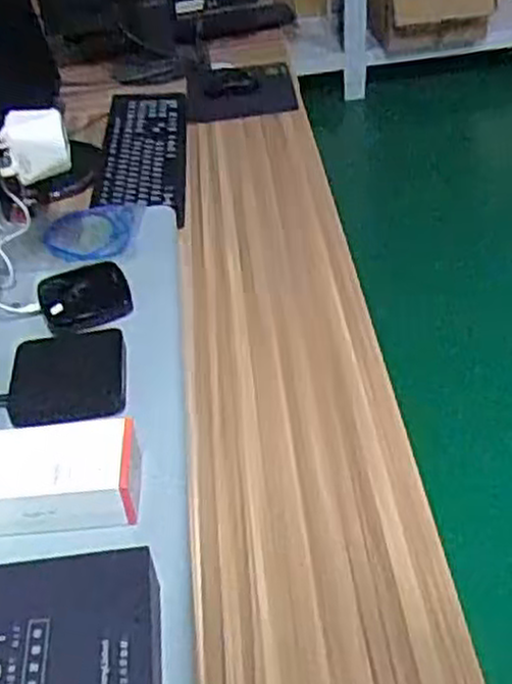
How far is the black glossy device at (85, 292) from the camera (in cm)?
91.0
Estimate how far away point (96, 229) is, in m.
1.025
